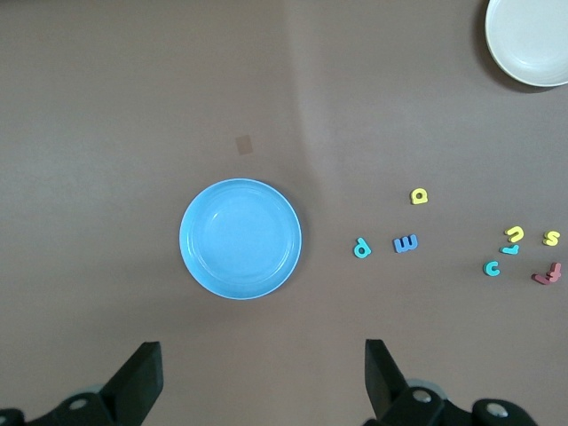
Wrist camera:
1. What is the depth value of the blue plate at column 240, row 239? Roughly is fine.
Its depth is about 58 centimeters.
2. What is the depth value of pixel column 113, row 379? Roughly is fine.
Its depth is about 12 centimeters.
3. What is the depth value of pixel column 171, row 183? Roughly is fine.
Its depth is about 57 centimeters.
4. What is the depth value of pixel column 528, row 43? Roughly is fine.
Its depth is about 54 centimeters.
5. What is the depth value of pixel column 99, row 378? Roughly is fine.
Its depth is about 60 centimeters.
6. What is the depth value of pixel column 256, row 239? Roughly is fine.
Its depth is about 57 centimeters.
